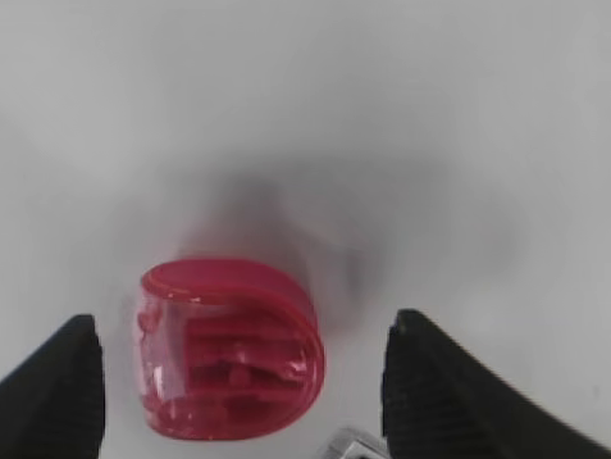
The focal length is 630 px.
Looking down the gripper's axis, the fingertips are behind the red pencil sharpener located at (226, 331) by 7mm.
